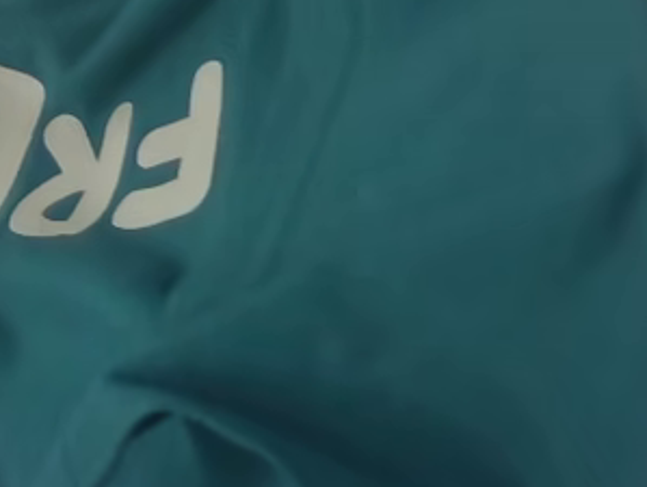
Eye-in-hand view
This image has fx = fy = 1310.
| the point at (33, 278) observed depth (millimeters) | 361 |
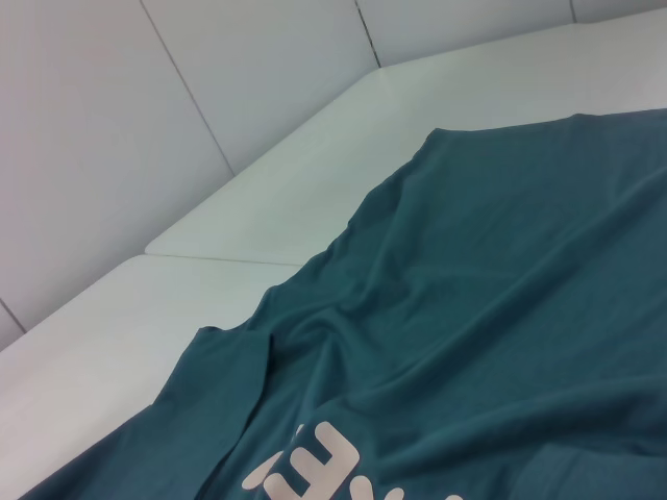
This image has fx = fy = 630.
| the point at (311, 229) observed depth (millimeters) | 712 |
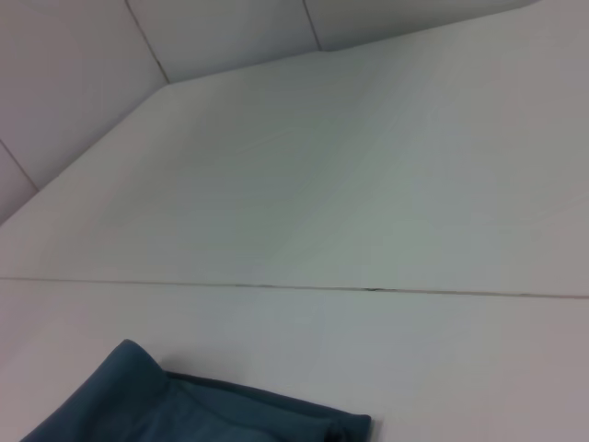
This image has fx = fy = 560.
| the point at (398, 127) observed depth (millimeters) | 674 |
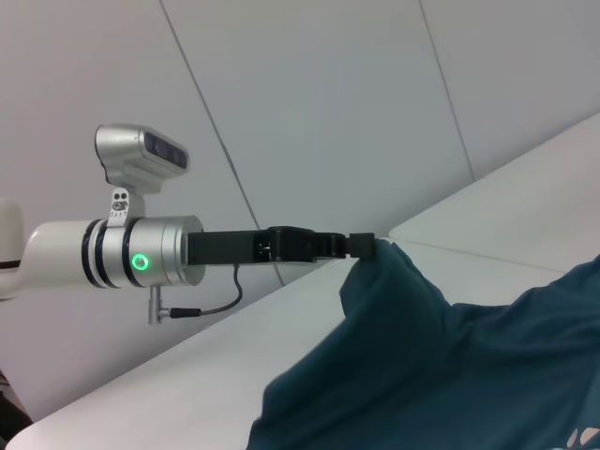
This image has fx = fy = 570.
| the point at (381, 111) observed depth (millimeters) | 926 |
